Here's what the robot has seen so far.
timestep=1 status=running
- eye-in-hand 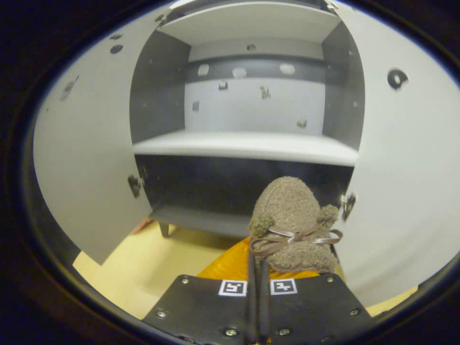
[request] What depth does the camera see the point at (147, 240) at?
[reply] Around 418 millimeters.
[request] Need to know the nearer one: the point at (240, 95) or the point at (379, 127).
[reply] The point at (379, 127).
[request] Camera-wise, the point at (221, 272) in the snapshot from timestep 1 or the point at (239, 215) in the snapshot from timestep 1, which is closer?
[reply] The point at (221, 272) in the snapshot from timestep 1.
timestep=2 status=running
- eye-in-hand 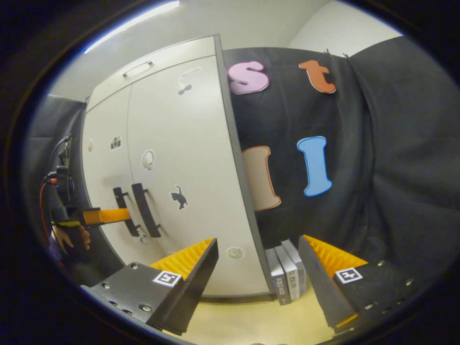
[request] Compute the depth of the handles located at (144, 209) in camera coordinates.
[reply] Around 287 millimeters.
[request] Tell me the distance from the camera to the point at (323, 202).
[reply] Around 609 millimeters.
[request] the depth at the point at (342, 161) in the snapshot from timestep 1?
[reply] Around 213 millimeters.
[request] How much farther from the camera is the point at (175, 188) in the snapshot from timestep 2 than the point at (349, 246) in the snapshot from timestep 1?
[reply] 134 millimeters.
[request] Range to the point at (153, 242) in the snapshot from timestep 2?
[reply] Around 332 millimeters.
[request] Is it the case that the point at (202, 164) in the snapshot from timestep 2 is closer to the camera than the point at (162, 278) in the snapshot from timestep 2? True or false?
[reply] False.
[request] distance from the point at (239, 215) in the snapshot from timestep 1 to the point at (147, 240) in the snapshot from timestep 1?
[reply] Around 342 millimeters.
